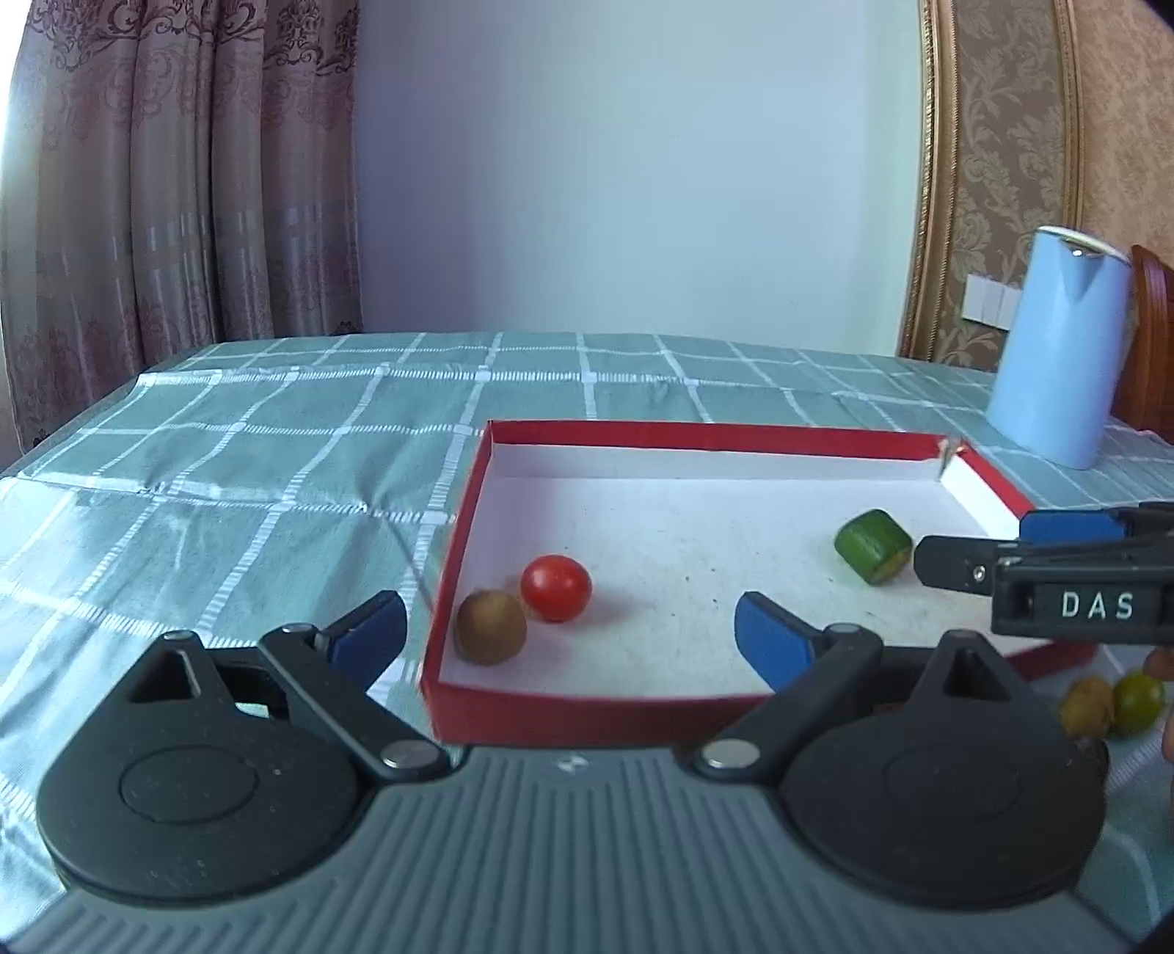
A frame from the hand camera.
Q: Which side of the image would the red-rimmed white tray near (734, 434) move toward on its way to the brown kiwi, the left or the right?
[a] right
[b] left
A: b
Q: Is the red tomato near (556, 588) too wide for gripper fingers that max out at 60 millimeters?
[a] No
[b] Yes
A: a
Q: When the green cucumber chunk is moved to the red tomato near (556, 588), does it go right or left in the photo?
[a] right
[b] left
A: b
